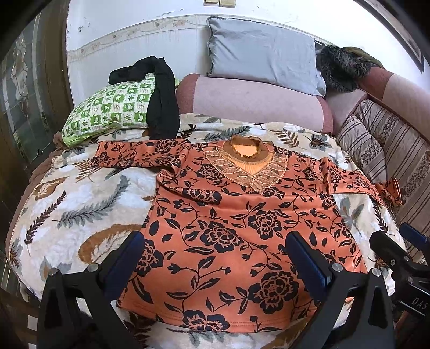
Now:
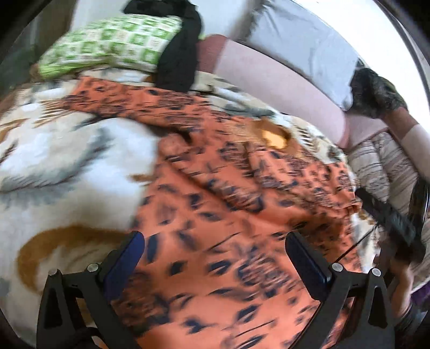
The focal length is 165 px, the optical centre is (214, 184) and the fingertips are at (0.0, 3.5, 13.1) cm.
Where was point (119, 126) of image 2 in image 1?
[132, 172]
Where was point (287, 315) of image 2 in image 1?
[241, 266]
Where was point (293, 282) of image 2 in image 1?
[248, 244]
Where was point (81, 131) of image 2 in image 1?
[110, 179]
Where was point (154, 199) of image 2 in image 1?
[155, 206]
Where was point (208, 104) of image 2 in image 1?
[187, 141]
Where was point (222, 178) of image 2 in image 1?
[195, 188]
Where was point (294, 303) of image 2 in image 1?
[248, 258]
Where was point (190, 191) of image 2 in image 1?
[175, 199]
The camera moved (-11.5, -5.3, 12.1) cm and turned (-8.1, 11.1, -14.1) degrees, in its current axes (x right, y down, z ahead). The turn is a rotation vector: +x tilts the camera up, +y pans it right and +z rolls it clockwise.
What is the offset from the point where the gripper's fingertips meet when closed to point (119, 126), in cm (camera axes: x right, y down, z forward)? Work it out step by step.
Match in image 1: (132, 172)
Lens distortion: too large to triangulate
Depth by eye: about 19.6 cm
Right of the camera: about -13.3 cm
Down from the camera: about -8.2 cm
From the fingertips = (right, down, depth) - fingertips = (-13.3, -8.2, 19.6) - (0.0, 3.5, 13.1) = (-13.3, -11.7, 6.5) cm
Is that point where the fingertips would close? no
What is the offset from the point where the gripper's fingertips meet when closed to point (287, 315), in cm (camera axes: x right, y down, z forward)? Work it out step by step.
Match in image 1: (241, 266)
Lens distortion: too large to triangulate
Depth by eye: about 12.8 cm
Right of the camera: about 8.2 cm
Down from the camera: about 14.7 cm
From the fingertips = (right, down, depth) - fingertips = (8.2, 14.7, 12.8) - (0.0, 3.5, 13.1) = (8.2, 11.2, -0.3) cm
Is that point where the fingertips would close? no
